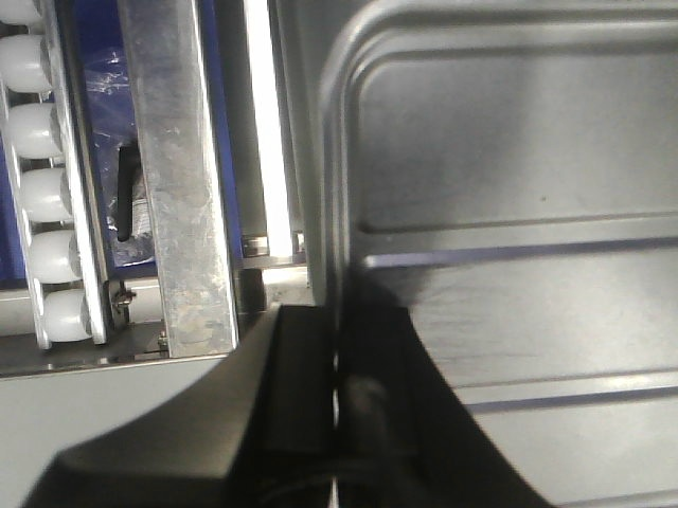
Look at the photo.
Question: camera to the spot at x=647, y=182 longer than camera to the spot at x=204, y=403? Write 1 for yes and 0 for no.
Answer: 1

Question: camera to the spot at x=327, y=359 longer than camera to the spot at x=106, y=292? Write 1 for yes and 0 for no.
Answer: 0

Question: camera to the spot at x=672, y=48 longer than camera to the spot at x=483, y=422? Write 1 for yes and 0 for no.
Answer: 0

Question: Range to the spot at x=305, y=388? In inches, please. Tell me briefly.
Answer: Around 3.3 inches.

